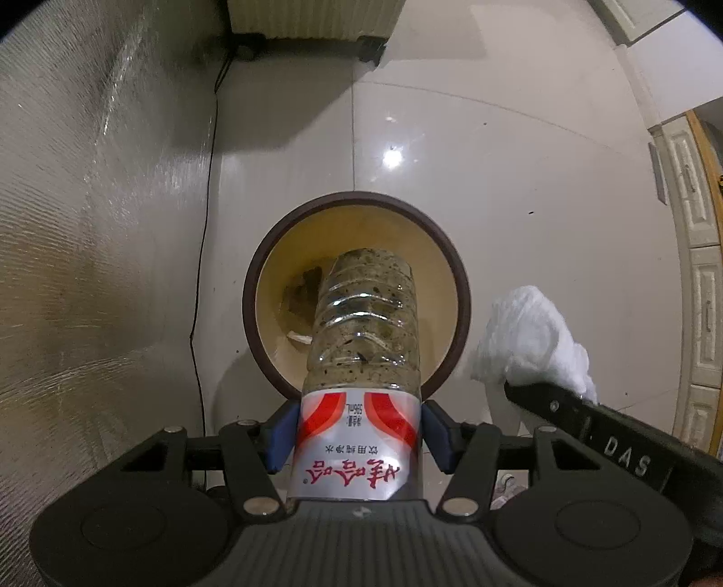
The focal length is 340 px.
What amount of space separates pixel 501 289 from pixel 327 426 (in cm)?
62.2

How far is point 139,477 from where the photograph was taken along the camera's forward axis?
6.1cm

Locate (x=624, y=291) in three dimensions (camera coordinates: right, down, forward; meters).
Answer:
(0.735, -0.108, 0.724)

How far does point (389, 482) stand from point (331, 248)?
39.8 cm

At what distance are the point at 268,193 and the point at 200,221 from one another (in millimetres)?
136

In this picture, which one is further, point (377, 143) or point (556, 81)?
point (556, 81)

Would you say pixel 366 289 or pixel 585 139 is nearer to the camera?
pixel 366 289

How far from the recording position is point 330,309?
0.164 meters

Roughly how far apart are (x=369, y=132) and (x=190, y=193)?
367 millimetres

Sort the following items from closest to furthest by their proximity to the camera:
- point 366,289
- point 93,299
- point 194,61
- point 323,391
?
point 323,391 → point 366,289 → point 93,299 → point 194,61

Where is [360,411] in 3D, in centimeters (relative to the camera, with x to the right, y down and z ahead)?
(0.0, 3.0, 12.1)

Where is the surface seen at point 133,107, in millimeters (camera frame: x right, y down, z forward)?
(-231, -225, 226)

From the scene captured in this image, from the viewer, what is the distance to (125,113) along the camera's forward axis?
216 mm

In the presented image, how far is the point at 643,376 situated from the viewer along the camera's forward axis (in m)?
0.754

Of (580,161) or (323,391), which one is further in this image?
(580,161)

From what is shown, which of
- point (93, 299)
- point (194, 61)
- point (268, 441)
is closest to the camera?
point (268, 441)

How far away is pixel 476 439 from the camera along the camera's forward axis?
9.3cm

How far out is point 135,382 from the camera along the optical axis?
30.5cm

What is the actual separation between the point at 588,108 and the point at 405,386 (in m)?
1.148

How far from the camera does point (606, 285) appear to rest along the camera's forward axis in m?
0.708

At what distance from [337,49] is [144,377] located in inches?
29.95

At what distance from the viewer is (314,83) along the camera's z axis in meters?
0.567

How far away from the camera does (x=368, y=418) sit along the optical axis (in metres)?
0.120
